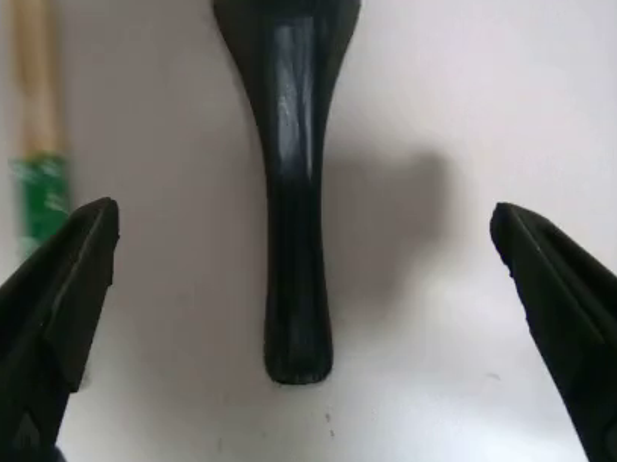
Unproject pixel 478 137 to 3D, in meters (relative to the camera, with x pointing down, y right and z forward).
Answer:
(-0.033, 0.060, 0.180)

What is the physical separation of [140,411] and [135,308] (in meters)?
0.04

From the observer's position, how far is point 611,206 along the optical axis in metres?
0.19

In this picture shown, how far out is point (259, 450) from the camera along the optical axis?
18.6 cm

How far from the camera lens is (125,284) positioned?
18.0 centimetres

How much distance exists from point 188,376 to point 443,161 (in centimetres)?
12.3

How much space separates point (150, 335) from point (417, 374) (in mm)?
100

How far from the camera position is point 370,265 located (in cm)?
18.2

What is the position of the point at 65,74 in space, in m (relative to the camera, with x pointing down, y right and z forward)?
(-0.056, -0.088, 0.172)

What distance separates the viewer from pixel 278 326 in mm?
167

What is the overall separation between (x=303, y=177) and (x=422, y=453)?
114mm

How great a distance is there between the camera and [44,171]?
16.7cm

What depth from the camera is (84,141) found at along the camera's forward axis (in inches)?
6.86

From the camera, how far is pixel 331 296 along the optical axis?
18.4cm

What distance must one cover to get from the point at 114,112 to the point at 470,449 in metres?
0.18

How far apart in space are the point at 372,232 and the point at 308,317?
0.04 meters

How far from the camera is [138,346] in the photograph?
0.597 ft

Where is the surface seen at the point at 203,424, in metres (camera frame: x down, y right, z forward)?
(0.073, -0.040, 0.185)
